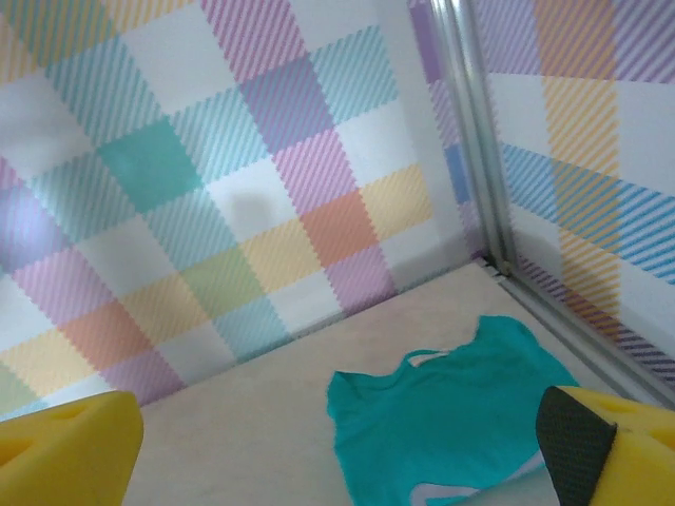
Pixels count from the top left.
does point (81, 447) exceed 0.1 m in distance from the camera
No.
does point (146, 307) exceed 0.3 m in distance from the camera
Yes.
does point (89, 158) exceed 0.9 m in distance from the camera
No.
does point (606, 325) exceed 0.8 m in distance from the camera
No.
